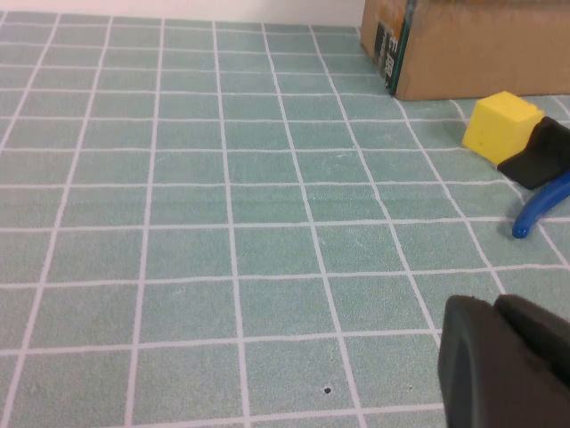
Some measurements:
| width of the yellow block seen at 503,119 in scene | 4.4 centimetres |
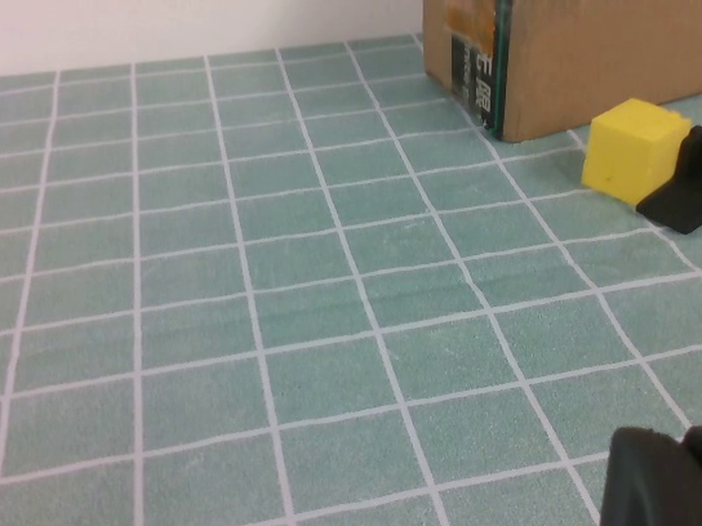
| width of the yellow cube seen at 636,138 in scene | 4.5 centimetres |
